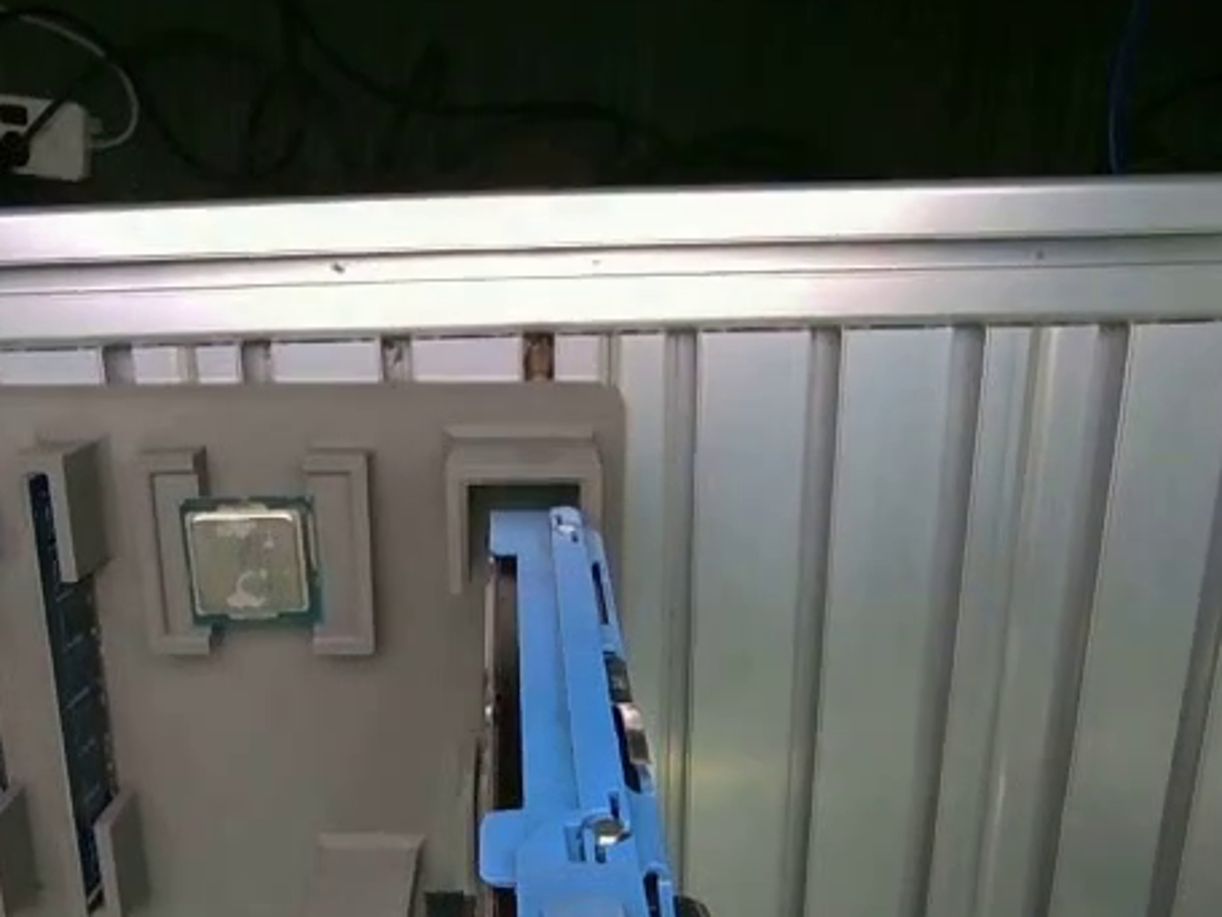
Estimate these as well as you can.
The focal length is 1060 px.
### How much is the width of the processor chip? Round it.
4 centimeters

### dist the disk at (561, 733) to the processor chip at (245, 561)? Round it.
16 centimeters

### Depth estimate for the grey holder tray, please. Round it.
33 centimeters

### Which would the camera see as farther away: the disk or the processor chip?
the processor chip

